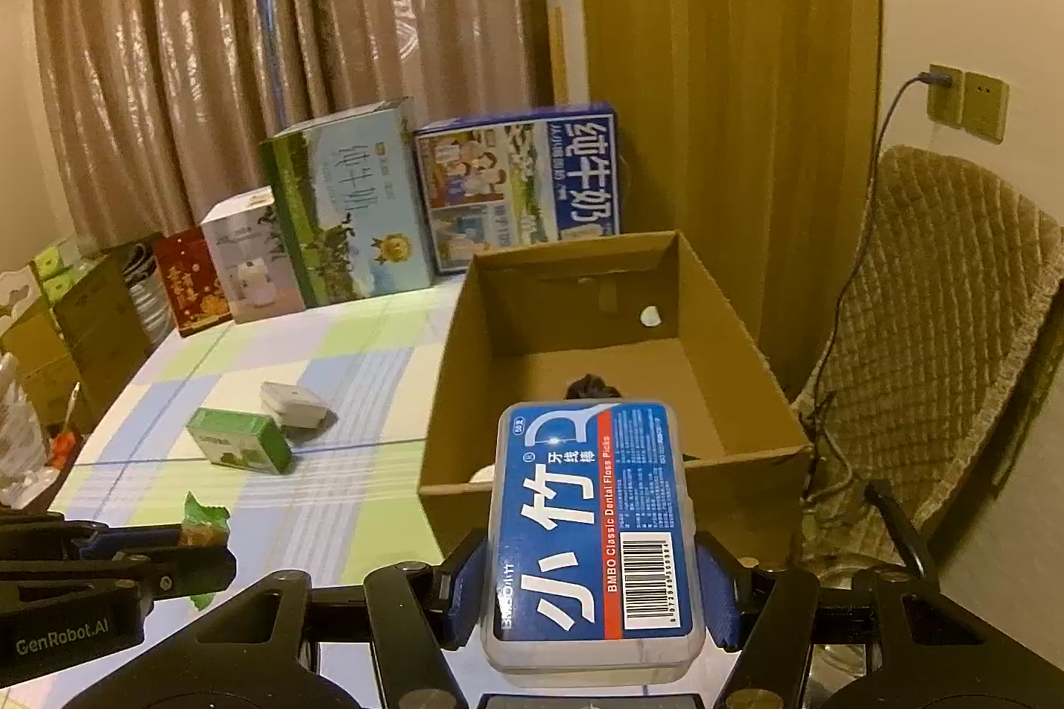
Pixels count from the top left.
What's the minimum gripper opening that fits around the blue label @ [589, 557]? Answer: 4.3 cm.
From this vantage point, how far off is the brown cardboard box @ [548, 315]? Answer: 58.2 cm.
From the camera, how far is the blue label @ [589, 557]? Answer: 12.4 cm.
how far away is the brown cardboard box @ [548, 315] from the blue label @ [589, 557] Answer: 47.9 cm.
